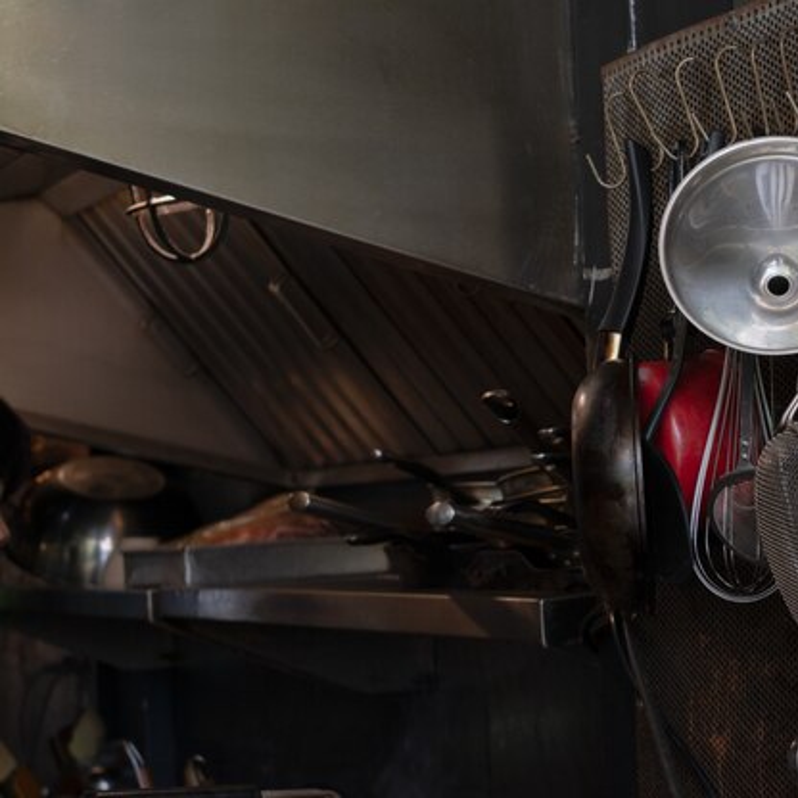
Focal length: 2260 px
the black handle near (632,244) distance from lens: 5.2 ft.
